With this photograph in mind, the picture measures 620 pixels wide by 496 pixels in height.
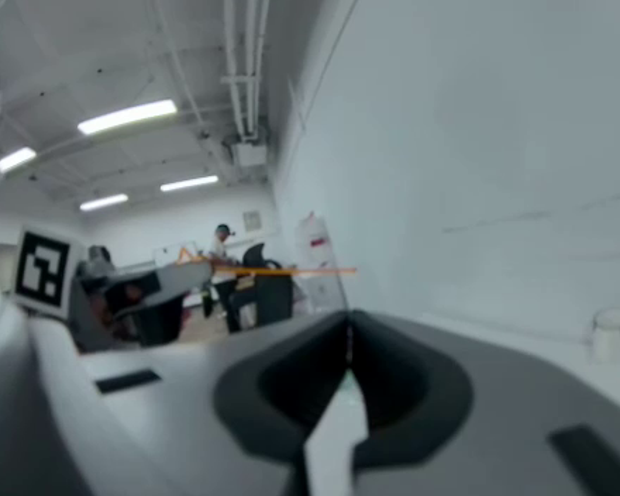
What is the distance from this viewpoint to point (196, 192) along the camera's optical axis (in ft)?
18.598

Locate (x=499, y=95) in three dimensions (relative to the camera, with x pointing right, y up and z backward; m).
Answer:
(0.417, 0.330, -0.279)

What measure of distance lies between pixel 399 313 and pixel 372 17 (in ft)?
4.497

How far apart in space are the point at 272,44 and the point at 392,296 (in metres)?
3.075

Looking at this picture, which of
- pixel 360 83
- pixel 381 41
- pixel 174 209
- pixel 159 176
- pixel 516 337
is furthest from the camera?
pixel 174 209

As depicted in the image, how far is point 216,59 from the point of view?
2.121 metres

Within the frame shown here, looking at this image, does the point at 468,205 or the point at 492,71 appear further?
the point at 468,205

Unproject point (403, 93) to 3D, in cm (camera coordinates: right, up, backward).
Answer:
(30.9, 52.4, -55.8)

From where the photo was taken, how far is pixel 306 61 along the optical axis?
1.314 metres

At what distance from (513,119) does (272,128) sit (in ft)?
12.493

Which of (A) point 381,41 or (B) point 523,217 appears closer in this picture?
(B) point 523,217

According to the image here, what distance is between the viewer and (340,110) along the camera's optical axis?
1.031 meters

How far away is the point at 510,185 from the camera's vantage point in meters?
0.341

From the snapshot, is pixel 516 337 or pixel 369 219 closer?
pixel 516 337

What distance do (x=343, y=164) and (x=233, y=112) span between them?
3.144 meters

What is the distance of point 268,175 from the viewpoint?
5.935 metres

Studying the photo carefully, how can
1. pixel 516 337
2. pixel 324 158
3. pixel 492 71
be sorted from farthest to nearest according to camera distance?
pixel 324 158 → pixel 516 337 → pixel 492 71

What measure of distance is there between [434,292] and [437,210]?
31.8cm

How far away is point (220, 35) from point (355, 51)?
7.679 ft

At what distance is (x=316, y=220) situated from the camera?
1.835 meters

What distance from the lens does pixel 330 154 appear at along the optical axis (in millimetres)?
1336

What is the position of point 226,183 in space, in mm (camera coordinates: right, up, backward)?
(-2395, 1724, -5713)

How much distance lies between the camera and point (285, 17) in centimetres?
151.2
